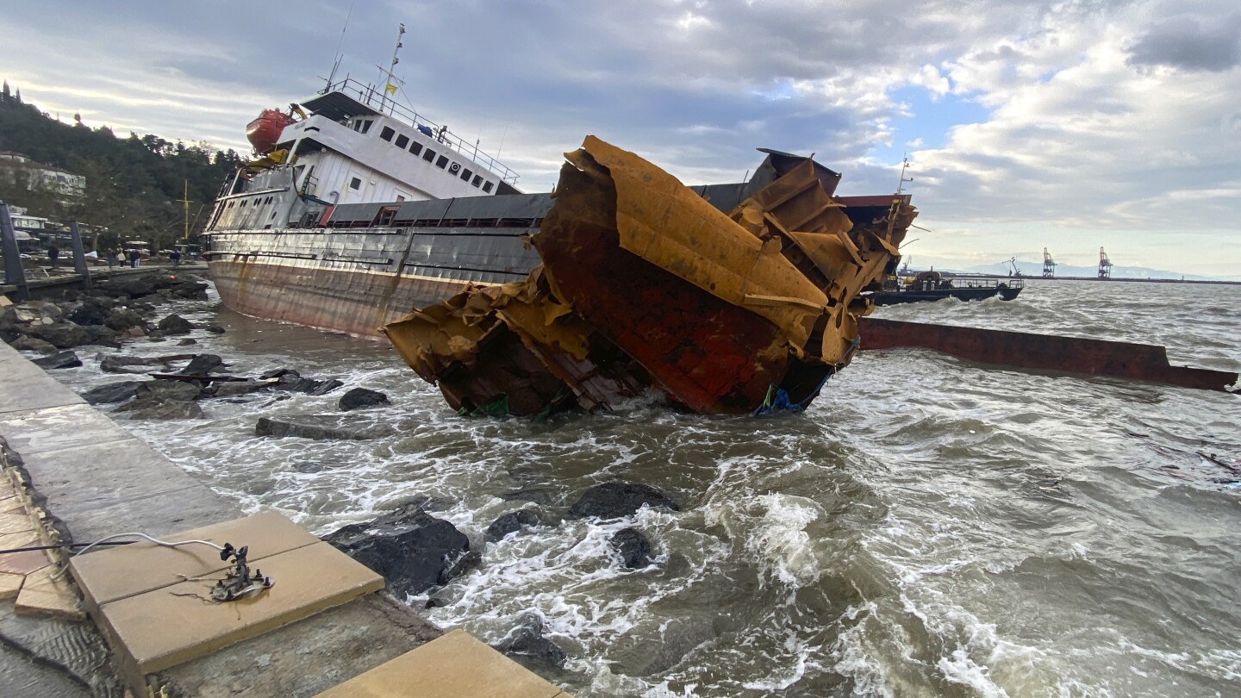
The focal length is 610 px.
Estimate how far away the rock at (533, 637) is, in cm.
324.6
